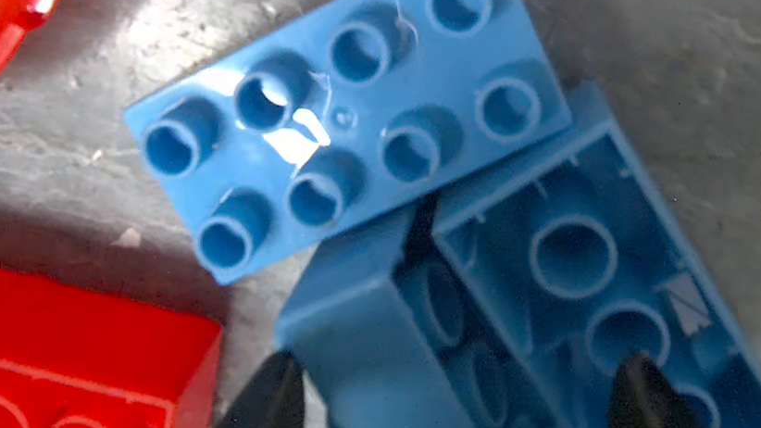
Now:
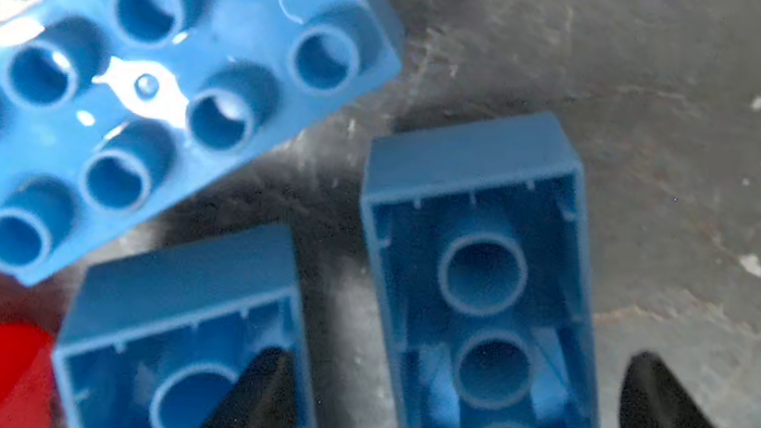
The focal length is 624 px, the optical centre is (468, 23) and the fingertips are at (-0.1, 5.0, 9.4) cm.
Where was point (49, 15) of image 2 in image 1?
[267, 50]
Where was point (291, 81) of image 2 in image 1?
[476, 125]
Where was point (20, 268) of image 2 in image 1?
[223, 269]
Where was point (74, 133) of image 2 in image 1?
[278, 155]
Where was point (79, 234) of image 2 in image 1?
[272, 243]
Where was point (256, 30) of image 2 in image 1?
[448, 77]
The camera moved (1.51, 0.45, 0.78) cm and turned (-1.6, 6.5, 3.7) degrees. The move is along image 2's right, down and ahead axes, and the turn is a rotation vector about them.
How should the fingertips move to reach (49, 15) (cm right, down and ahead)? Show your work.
Same point in image 1: (267, 50)
Lens distortion: small
Without the rotation = (267, 50) rotated by (1.6, -6.5, -3.7) degrees = (188, 49)
Shift in x = 188 - 49 = 139 px
Pixels from centre = 188 - 468 = -280 px
Depth = (focal length * move right - pixels from centre * move ahead) / shift = (624 * 1.51 - (-280) * 0.78) / 139 = (942.24 - (-218.4)) / 139 = 1160.64 / 139 = 8.3 cm
Right of the camera = (x - centre x) * depth / focal length = (49 - 468) * 8.3 / 624 = -5.6 cm
Down from the camera = (y - centre y) * depth / focal length = (15 - 23) * 8.3 / 624 = -0.1 cm
Offset = (right, down, depth) - fingertips = (-5.6, -0.1, 8.3) - (-0.1, 5.0, 9.4) = (-5.5, -5.1, -1.1) cm
Would closing now pinch that exact spot? no
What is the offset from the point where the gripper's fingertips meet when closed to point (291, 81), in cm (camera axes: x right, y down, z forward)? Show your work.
Same point in image 1: (476, 125)
Lens distortion: small
Without the rotation = (476, 125) rotated by (1.6, -6.5, -3.7) degrees = (411, 109)
Shift in x = 411 - 291 = 120 px
Pixels from centre = 411 - 468 = -57 px
Depth = (focal length * move right - pixels from centre * move ahead) / shift = (624 * 1.51 - (-57) * 0.78) / 120 = (942.24 - (-44.46)) / 120 = 986.7 / 120 = 8.2 cm
Right of the camera = (x - centre x) * depth / focal length = (291 - 468) * 8.2 / 624 = -2.3 cm
Down from the camera = (y - centre y) * depth / focal length = (81 - 23) * 8.2 / 624 = 0.8 cm
Offset = (right, down, depth) - fingertips = (-2.3, 0.8, 8.2) - (-0.1, 5.0, 9.4) = (-2.2, -4.2, -1.2) cm
Would closing now pinch that exact spot? no
